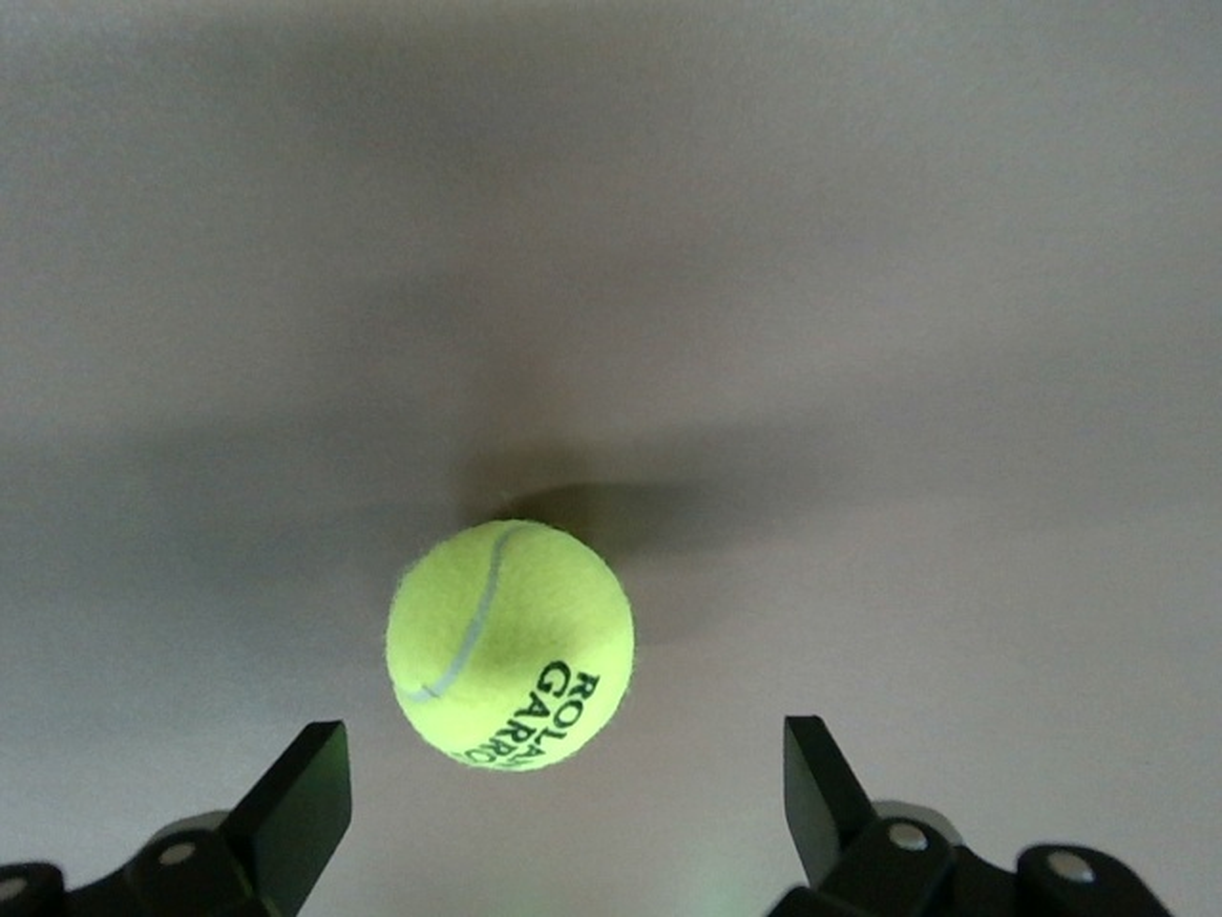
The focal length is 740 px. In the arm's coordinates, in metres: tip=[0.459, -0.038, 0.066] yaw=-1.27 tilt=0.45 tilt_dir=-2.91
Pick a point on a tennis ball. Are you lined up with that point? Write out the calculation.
Tennis ball: at (510, 619)
Where the gripper would land: (570, 681)
Error right in the image ~ -0.014 m
Error up in the image ~ 0.014 m
Image right, in the arm's axes = (cos(yaw), sin(yaw)) = (cos(-1.27), sin(-1.27)) = (0.296, -0.955)
Image up, in the arm's axes = (-sin(yaw), cos(yaw)) = (0.955, 0.296)
Move = error right * image right + error up * image up = -0.014 * (0.296, -0.955) + 0.014 * (0.955, 0.296) = (0.009, 0.018) m
Goal = tip + move = (0.459, -0.038) + (0.009, 0.018) = (0.468, -0.020) m
Length of the move = sqrt(0.009**2 + 0.018**2) = 0.02012 m
Lined up (within 0.02 m)? 0.02012 >= 0.02, so no
